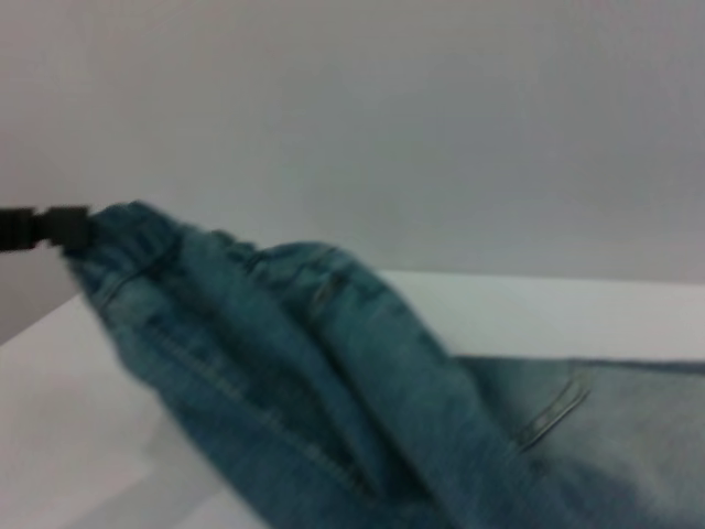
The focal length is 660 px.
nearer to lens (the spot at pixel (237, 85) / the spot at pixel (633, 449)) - the spot at pixel (633, 449)
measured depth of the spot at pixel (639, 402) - 30.8 centimetres
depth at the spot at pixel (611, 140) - 35.7 centimetres
